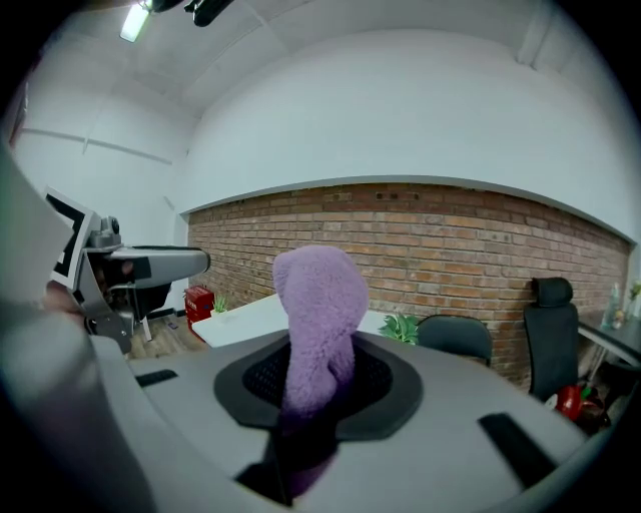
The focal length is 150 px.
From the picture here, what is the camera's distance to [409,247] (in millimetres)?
699

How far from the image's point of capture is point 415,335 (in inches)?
18.95

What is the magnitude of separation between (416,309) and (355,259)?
1.383 feet

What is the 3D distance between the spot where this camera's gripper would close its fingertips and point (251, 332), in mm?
523

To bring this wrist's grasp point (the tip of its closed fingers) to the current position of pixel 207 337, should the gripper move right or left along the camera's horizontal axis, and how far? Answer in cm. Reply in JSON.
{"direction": "left", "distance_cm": 38.5}

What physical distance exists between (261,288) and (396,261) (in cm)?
92.6

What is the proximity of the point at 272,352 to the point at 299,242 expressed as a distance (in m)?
0.886

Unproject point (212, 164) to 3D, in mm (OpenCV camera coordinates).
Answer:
(-1042, -858, 1146)

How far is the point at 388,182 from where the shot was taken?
2.396 feet

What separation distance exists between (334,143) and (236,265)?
1152 millimetres

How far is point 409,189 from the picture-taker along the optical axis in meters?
0.688

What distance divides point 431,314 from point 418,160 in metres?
0.748

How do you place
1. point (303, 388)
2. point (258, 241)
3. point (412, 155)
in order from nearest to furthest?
point (303, 388)
point (412, 155)
point (258, 241)

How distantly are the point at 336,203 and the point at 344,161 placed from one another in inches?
9.46

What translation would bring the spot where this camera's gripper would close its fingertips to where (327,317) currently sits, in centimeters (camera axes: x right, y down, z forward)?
(1.1, -1.6, -2.3)

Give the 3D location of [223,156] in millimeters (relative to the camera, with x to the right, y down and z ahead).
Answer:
(-865, -865, 1071)

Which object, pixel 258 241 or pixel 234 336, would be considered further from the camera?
pixel 258 241

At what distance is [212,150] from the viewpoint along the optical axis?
1165 millimetres

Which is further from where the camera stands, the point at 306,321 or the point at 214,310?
the point at 214,310

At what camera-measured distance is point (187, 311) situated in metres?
1.304

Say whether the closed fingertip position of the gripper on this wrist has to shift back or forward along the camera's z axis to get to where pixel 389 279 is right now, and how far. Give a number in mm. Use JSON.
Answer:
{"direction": "forward", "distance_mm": 632}

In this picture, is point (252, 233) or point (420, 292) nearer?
point (420, 292)

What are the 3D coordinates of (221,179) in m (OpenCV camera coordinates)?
(-0.840, -0.627, 1.070)

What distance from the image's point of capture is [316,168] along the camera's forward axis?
0.733m

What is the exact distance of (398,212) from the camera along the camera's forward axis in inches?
28.19

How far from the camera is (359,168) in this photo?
650mm

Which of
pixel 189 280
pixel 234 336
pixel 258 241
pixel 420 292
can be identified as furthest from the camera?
pixel 189 280
